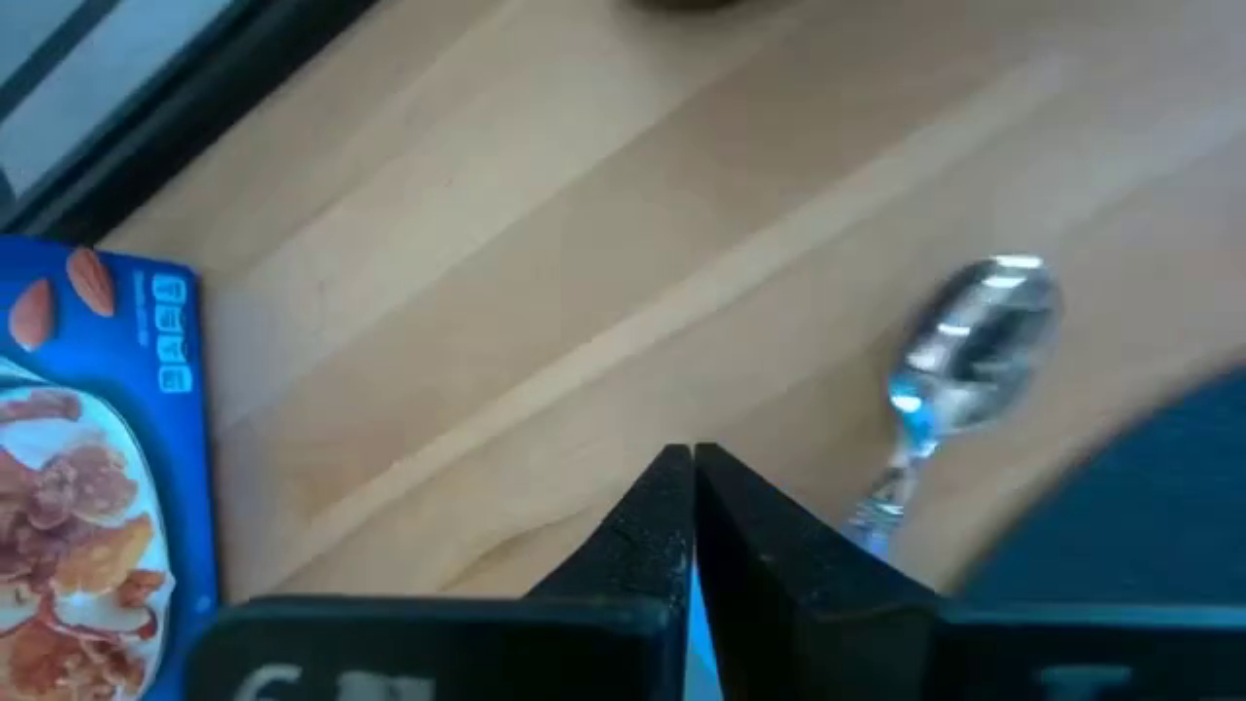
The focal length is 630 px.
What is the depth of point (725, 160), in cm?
19.3
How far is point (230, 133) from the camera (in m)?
0.239
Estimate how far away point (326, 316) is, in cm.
22.8
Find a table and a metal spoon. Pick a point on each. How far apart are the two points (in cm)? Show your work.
Table: at (583, 254), depth: about 20.4 cm
Metal spoon: at (956, 380), depth: about 16.6 cm
Offset across the image: about 10.9 cm
Depth offset = 20.4 - 16.6 = 3.8 cm
Straight-line distance = sqrt(offset across the image^2 + depth offset^2) = sqrt(10.9^2 + 3.8^2) = 11.5 cm
